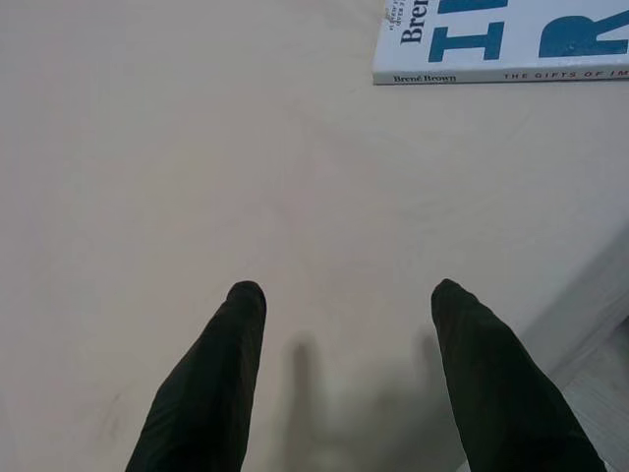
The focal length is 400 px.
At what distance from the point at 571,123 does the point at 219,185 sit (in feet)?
0.65

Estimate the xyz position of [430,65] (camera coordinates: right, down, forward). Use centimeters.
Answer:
(6.7, -10.1, 23.8)

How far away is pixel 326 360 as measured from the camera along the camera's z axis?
185 millimetres

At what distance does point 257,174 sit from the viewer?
0.25 metres

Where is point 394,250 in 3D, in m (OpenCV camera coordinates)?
(0.038, 0.007, 0.199)

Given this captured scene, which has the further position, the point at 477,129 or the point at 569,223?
the point at 477,129

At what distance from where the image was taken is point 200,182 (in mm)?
261

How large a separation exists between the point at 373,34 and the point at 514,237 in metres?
0.17

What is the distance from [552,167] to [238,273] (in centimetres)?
16.8

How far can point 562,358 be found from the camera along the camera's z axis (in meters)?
0.19

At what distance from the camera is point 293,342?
19.3 centimetres

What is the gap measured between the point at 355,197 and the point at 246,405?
155mm

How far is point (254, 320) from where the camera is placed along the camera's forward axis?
92mm

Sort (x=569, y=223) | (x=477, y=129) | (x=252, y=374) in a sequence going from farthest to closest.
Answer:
(x=477, y=129)
(x=569, y=223)
(x=252, y=374)

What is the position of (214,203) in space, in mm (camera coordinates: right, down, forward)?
(-63, -20, 248)

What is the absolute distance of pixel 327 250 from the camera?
0.687ft

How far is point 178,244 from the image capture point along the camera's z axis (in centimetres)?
24.2

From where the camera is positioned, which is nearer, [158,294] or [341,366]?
[341,366]

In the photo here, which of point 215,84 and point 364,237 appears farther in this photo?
point 215,84

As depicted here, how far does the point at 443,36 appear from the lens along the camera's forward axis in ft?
0.79

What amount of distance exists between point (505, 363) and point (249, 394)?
0.05 m

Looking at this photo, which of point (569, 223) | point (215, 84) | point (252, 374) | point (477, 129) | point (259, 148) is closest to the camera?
point (252, 374)
